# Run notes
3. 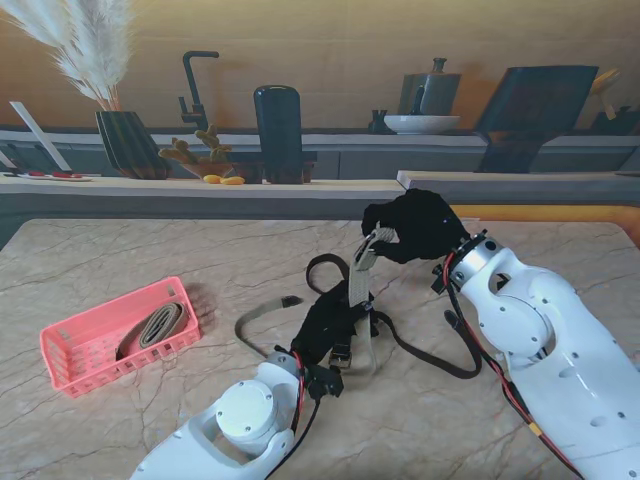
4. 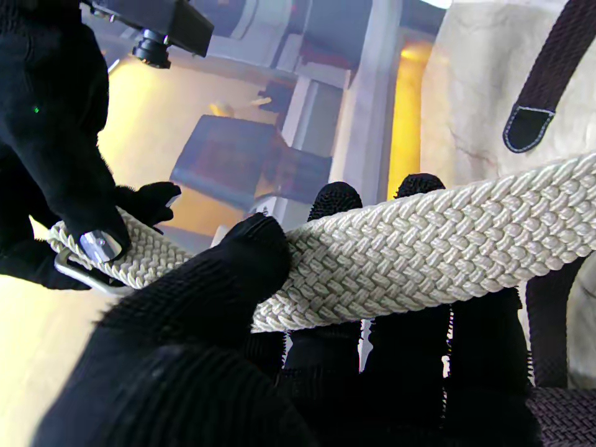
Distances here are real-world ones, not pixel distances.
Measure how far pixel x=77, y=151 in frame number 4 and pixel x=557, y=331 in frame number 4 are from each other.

The estimated distance from pixel x=557, y=331 in frame number 4 to pixel x=77, y=151 in frame number 4 is 0.288 m.

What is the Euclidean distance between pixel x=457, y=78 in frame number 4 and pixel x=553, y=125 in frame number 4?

From pixel x=457, y=78 in frame number 4 to pixel x=553, y=125 in frame number 4 it is 0.309 m.

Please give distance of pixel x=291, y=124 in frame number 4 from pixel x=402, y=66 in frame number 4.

A straight line from pixel x=291, y=124 in frame number 4 to pixel x=402, y=66 in frame number 4 would be 0.327 m long.

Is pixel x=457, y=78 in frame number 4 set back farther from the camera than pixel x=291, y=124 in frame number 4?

No

